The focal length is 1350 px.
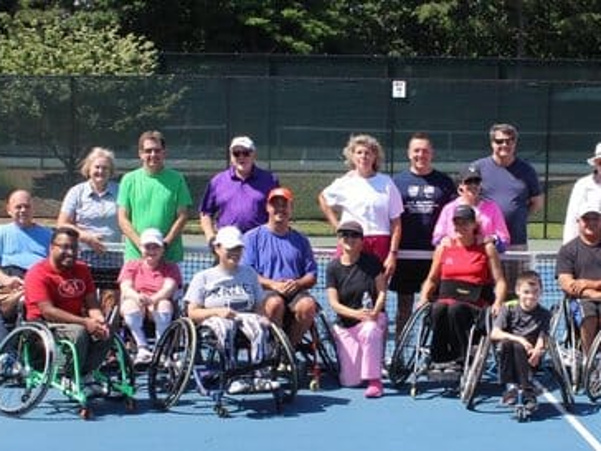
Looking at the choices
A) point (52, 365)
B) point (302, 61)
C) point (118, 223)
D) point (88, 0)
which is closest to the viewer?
point (52, 365)

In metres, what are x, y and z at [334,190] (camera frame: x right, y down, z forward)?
(0.21, -0.22, 8.47)

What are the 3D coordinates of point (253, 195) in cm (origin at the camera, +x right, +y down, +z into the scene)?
(-30, -19, 851)

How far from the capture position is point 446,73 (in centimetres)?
2947

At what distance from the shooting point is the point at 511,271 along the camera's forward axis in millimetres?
8667

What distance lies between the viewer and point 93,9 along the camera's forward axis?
34.6 m

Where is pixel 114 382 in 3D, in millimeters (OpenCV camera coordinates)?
(-1062, 898, 7770)

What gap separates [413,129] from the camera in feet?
70.5

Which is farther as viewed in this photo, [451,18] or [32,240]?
[451,18]

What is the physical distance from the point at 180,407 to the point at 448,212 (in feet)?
6.51

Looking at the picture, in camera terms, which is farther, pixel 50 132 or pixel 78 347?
pixel 50 132

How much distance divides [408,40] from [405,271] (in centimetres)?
3380

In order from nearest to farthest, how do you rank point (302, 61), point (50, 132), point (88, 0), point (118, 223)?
1. point (118, 223)
2. point (50, 132)
3. point (302, 61)
4. point (88, 0)

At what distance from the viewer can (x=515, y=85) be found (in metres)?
21.0

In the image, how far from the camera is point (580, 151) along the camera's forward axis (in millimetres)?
21046

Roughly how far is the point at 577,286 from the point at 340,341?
4.76 ft

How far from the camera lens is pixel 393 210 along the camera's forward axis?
27.4ft

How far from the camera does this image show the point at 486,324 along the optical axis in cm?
769

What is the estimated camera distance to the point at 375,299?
8.14 meters

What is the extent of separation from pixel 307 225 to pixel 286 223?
12.5 meters

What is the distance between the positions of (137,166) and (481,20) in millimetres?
21195

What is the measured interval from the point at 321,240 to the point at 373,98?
3093 mm
